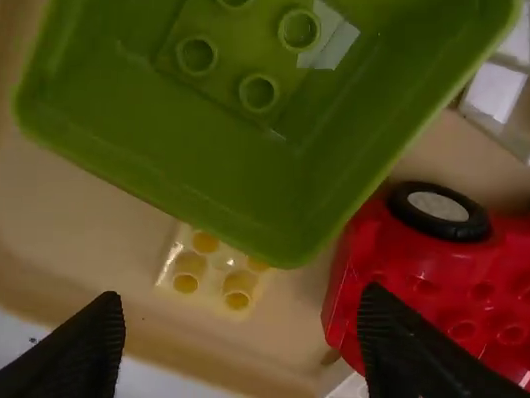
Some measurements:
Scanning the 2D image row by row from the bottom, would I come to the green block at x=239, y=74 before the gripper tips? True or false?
False

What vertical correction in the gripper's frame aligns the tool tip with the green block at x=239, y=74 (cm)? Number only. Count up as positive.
+5.1

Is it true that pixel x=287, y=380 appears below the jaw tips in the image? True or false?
True

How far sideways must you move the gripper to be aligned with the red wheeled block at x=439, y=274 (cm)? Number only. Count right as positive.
+5.9

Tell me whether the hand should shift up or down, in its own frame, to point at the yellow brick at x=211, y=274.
down

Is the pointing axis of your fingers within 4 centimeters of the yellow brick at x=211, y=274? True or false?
True

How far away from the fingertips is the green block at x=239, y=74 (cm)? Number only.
5.8

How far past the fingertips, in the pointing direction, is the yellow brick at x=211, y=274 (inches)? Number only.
1.4

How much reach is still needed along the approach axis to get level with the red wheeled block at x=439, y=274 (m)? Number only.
0.019

